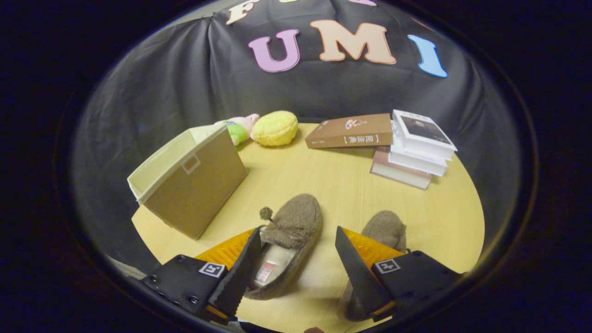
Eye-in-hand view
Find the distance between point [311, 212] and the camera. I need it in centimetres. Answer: 24.2 centimetres
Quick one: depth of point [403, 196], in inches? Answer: 11.2 inches
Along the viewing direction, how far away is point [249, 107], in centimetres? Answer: 81.6 centimetres
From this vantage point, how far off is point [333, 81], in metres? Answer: 0.584 metres
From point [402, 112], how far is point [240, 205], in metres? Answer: 0.651 metres
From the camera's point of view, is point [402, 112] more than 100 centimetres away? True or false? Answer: False
